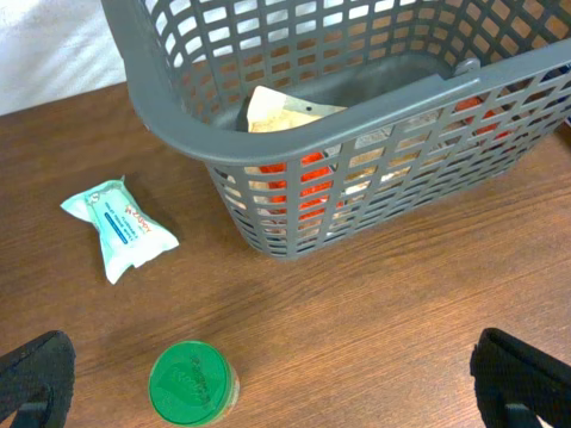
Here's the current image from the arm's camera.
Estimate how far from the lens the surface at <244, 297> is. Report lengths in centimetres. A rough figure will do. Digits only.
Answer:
44
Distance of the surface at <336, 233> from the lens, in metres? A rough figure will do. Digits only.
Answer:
0.41
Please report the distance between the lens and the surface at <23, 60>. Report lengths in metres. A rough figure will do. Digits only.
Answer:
0.53
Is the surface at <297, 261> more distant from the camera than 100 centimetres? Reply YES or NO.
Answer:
NO.
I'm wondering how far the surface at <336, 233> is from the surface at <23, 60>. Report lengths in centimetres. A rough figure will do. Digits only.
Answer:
49
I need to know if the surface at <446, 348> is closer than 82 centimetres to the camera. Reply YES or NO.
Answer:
YES.
